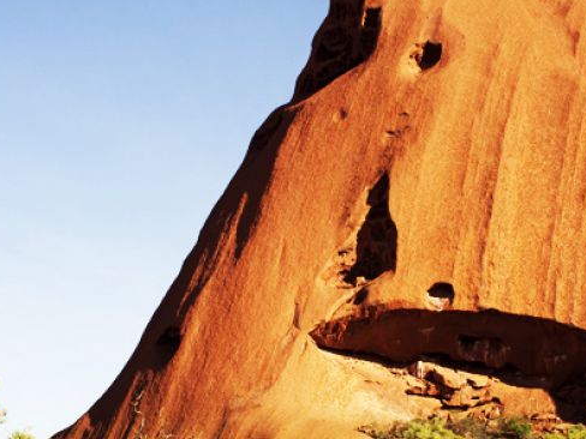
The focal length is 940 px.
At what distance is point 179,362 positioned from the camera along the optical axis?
51.1 metres

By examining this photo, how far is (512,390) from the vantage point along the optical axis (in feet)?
169

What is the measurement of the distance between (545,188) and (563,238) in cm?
335

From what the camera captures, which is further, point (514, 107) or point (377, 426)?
point (514, 107)

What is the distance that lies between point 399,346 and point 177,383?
12250mm

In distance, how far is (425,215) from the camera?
173ft

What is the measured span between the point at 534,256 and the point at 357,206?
10451 mm

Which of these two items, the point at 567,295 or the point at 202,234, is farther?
the point at 202,234

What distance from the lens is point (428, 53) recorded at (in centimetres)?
5938

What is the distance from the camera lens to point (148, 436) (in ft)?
158

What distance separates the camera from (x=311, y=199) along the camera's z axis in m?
54.5

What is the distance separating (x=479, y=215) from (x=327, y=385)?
1340cm

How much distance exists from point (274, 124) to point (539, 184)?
1892cm

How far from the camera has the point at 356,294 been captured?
5114cm

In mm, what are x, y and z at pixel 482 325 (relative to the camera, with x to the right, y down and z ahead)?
(10543, 5911, 51550)

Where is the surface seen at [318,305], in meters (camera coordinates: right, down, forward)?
(1.41, 4.67, 50.83)

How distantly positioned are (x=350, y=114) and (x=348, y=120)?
0.46 meters

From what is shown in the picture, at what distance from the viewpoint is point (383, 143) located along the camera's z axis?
2191 inches

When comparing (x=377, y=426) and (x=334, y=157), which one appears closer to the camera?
(x=377, y=426)

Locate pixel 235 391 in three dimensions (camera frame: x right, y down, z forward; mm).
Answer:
(-2943, 8902, 48156)

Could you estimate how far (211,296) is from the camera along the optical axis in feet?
174
